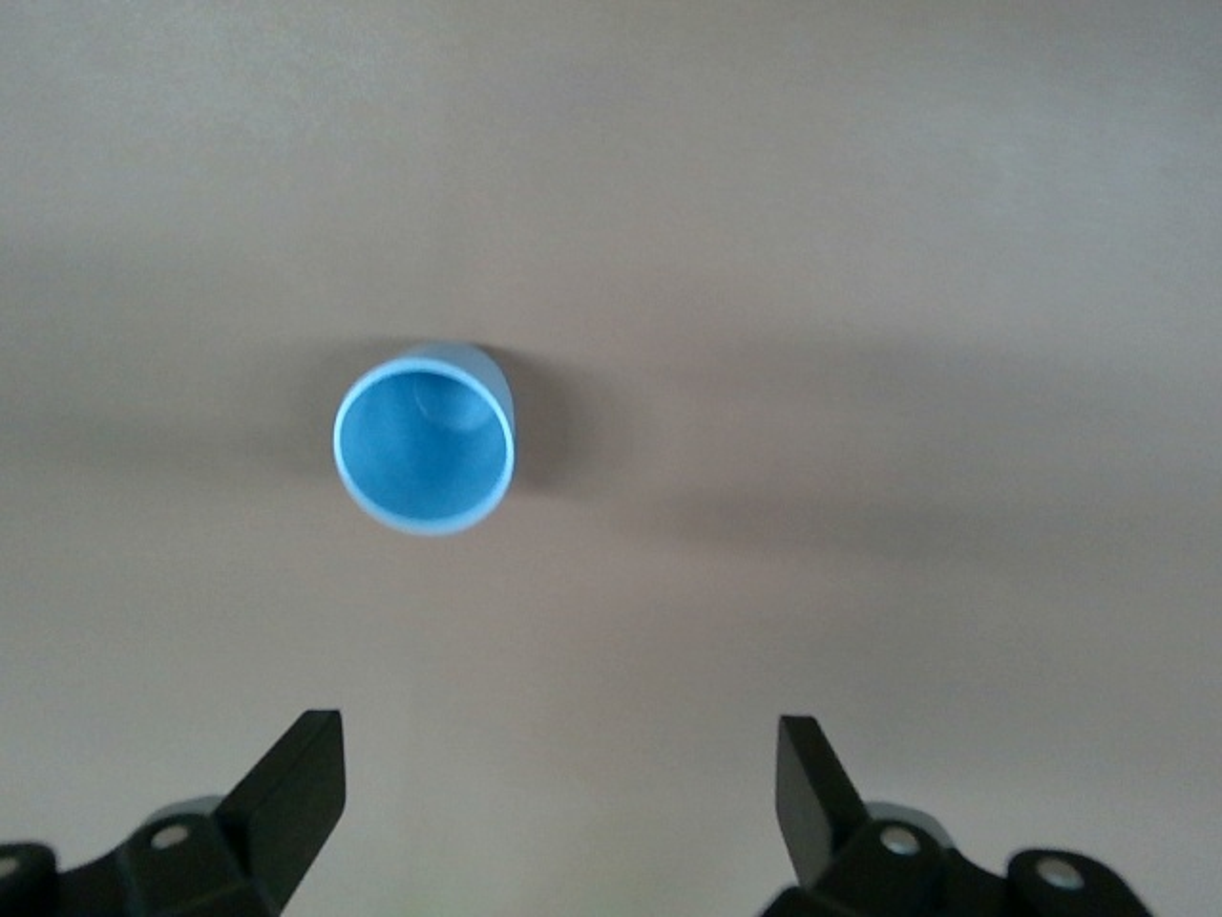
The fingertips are 27.7 cm off the work surface.
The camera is 41.1 cm above the work surface.
